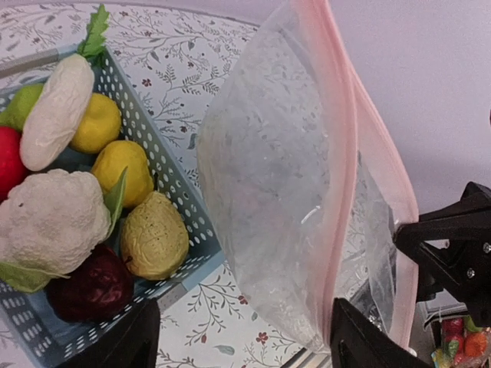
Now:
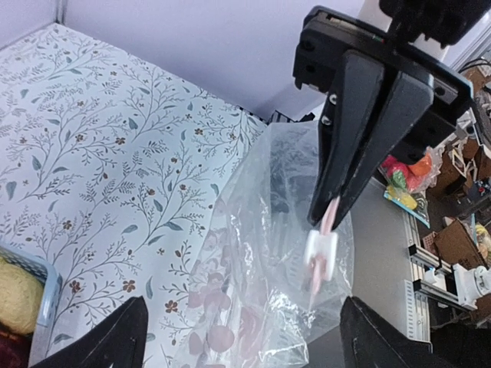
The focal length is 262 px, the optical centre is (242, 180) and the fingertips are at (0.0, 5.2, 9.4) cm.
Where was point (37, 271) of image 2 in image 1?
[194, 235]
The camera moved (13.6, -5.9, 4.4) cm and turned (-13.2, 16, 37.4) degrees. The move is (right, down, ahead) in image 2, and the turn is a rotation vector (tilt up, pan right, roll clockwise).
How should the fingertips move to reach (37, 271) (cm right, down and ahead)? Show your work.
Same point in image 1: (194, 235)
Lens distortion: too large to triangulate
Depth by eye ~ 21.6 cm
Right of the camera ~ -22.6 cm
Down from the camera ~ 10.0 cm
Offset = (right, down, depth) - fingertips = (-22.6, 10.0, 21.6) - (0.0, 5.2, 9.4) = (-22.6, 4.8, 12.2) cm
Between the fingers? no
